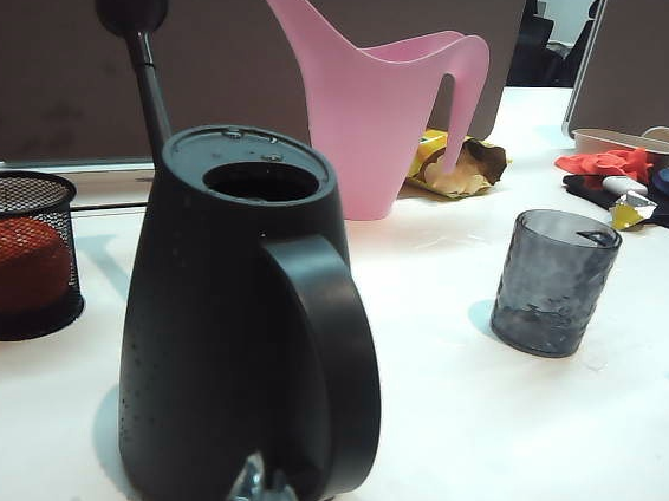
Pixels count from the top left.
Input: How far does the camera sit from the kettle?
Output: 224 millimetres
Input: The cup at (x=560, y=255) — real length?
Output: 120 millimetres
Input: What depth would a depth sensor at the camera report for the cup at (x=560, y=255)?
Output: 391 millimetres
